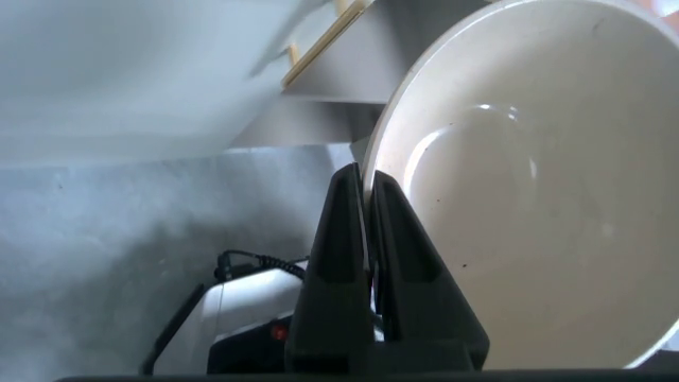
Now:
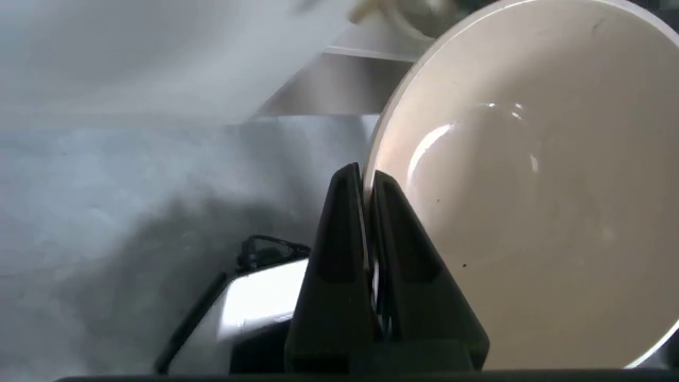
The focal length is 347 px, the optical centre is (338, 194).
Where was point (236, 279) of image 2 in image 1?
[213, 287]
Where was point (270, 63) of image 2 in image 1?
[235, 111]
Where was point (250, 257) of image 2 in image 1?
[226, 269]
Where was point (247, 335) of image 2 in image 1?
[222, 337]
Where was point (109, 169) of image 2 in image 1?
[100, 199]
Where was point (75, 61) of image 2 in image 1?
[85, 117]
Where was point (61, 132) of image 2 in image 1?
[57, 168]
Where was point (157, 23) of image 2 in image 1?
[148, 92]
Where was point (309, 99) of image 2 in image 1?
[278, 131]
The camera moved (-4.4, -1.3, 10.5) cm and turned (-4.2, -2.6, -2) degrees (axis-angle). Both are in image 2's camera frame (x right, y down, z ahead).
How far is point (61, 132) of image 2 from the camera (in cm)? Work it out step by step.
Match in image 1: (57, 168)
Lens distortion: small
Corrected for the turn = (57, 168) rotated by (4.2, 2.6, 2) degrees = (81, 134)
Parallax in x = 81 - 61 = 20 px
Pixels from centre = 81 - 338 = -257 px
Depth = (focal length * move right - pixels from centre * move ahead) / parallax = (347 * (-4.4) - (-257) * 10.5) / 20 = (-1526.8 - (-2698.5)) / 20 = 1171.7 / 20 = 58.6 cm
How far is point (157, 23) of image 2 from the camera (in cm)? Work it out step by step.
Match in image 1: (148, 92)
Lens distortion: small
Corrected for the turn = (148, 92) rotated by (4.2, 2.6, 2) degrees = (168, 60)
Parallax in y = 60 - 23 = 37 px
Pixels from centre = 60 - 194 = -134 px
Depth = (focal length * move down - pixels from centre * move ahead) / parallax = (347 * (-1.3) - (-134) * 10.5) / 37 = (-451.1 - (-1407)) / 37 = 955.9 / 37 = 25.8 cm
